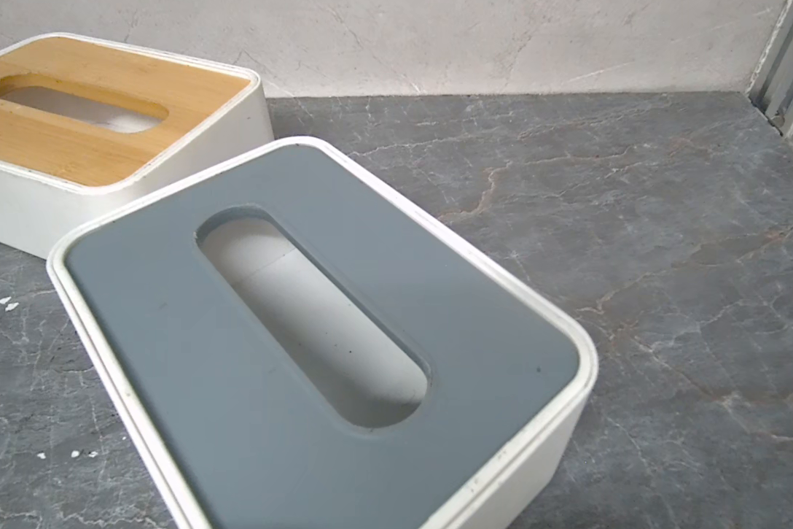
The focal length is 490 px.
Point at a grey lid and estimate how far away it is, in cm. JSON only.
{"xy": [314, 492], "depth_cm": 12.7}
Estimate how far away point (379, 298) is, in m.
0.17
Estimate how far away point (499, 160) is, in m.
0.34
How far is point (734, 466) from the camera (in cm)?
19.4
